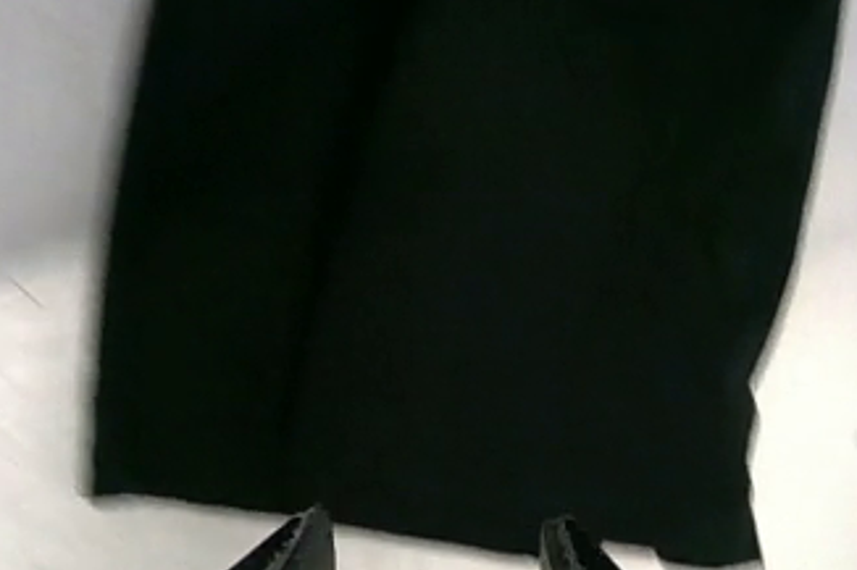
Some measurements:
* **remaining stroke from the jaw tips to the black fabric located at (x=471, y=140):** 0.132 m
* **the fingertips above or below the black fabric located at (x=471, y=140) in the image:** below
